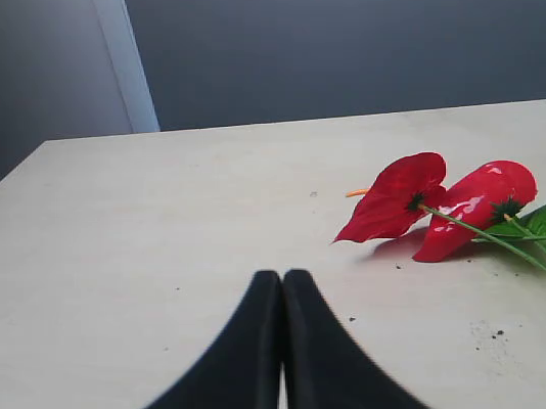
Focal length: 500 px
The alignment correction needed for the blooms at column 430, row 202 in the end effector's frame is 129 mm right and 99 mm down.
